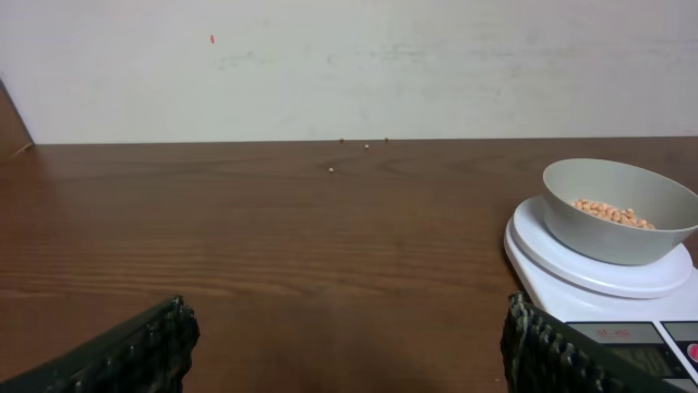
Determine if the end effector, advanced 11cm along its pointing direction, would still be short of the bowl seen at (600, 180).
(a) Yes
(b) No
(a)
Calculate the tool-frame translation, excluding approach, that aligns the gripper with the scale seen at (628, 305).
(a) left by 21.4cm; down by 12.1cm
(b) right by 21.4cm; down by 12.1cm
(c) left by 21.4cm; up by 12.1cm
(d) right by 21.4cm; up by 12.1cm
(b)
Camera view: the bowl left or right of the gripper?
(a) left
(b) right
(b)
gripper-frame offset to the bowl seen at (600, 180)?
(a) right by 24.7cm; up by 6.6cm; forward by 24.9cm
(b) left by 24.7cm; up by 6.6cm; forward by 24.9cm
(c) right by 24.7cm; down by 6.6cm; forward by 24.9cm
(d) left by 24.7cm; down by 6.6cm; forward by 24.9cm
(c)
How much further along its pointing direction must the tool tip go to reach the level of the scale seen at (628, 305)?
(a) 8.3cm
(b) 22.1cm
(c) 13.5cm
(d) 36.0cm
(c)
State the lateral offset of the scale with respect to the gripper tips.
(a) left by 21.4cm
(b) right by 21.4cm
(b)
